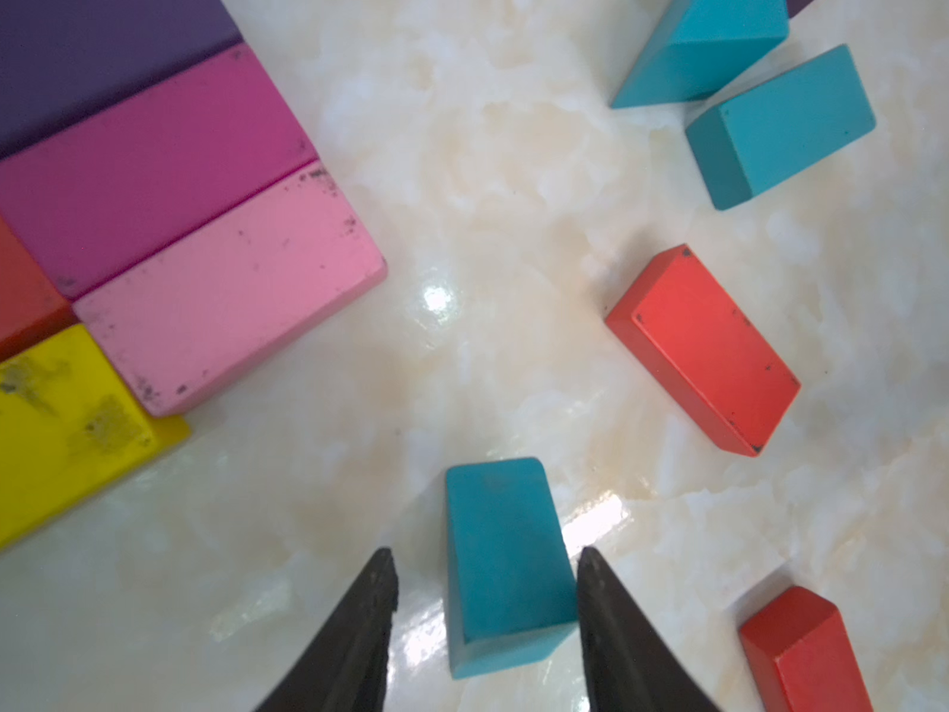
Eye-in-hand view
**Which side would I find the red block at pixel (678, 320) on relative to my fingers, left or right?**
right

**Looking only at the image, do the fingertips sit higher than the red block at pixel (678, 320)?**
no

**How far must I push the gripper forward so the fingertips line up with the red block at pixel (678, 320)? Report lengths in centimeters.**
4.6 centimeters

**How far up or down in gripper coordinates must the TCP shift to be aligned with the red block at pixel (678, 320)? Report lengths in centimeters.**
4.1 centimeters up

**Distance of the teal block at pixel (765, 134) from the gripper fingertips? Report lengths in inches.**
5.7 inches

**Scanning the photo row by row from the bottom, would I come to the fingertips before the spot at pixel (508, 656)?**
no

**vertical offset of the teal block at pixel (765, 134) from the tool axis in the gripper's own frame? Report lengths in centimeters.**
8.7 centimeters up

